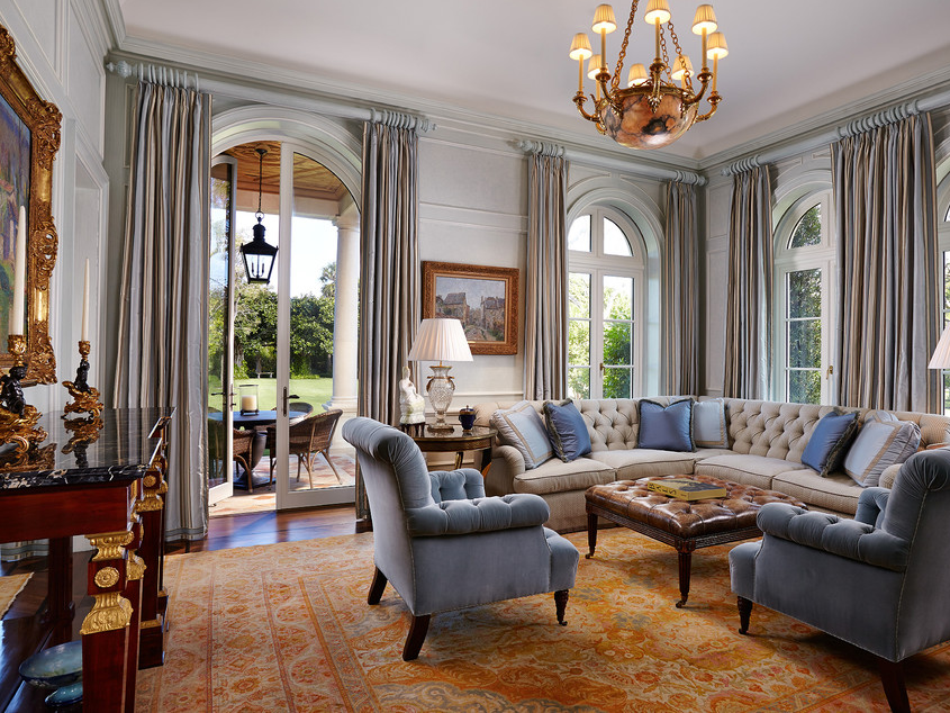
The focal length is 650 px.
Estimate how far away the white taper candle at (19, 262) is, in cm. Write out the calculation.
Endpoints: (23, 205), (16, 336)
Real size: about 35.2 cm
Size in pixels = sqrt((23 - 16)^2 + (336 - 205)^2) = 131 px
Depth = focal length * real size / size in pixels = 650 * 35.2 / 131 = 174.7 cm
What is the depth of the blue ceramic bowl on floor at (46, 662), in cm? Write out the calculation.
Endpoints: (20, 675), (82, 658)
Real size: about 19.5 cm
Size in pixels = sqrt((82 - 20)^2 + (675 - 658)^2) = 64 px
Depth = focal length * real size / size in pixels = 650 * 19.5 / 64 = 198.0 cm
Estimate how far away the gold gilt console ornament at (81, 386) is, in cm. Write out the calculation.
Endpoints: (81, 340), (82, 413)
Real size: about 26.3 cm
Size in pixels = sqrt((82 - 81)^2 + (413 - 340)^2) = 73 px
Depth = focal length * real size / size in pixels = 650 * 26.3 / 73 = 234.2 cm
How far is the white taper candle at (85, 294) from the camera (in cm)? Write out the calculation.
Endpoints: (85, 259), (84, 341)
Real size: about 30.3 cm
Size in pixels = sqrt((85 - 84)^2 + (341 - 259)^2) = 82 px
Depth = focal length * real size / size in pixels = 650 * 30.3 / 82 = 240.2 cm
